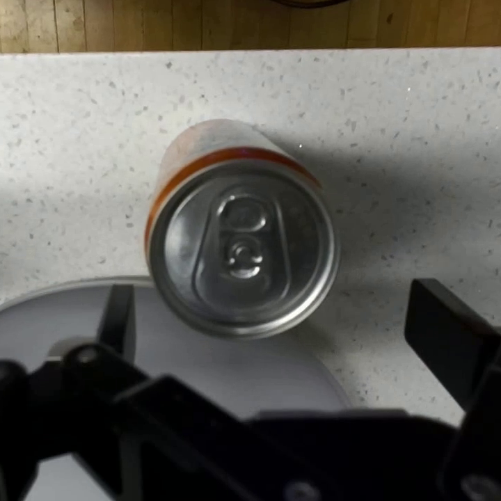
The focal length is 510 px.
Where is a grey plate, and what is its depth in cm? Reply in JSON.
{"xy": [262, 374], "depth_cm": 27.4}
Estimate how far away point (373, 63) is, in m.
0.226
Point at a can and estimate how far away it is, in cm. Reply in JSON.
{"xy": [241, 242], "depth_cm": 14.4}
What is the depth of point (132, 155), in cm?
24.1
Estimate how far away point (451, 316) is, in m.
0.135
